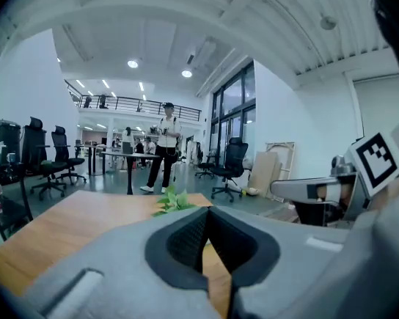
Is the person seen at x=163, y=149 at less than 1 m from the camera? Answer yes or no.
No.
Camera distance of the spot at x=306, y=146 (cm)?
Its depth is about 157.7 cm.
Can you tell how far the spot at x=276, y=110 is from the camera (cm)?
About 219.1 cm.
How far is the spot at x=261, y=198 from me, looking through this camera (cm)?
Roughly 201.7 cm from the viewpoint.
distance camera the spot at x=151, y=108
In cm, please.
The depth is 599.0 cm.
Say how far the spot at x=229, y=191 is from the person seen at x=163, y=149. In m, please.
Straight line: 1.504 m.
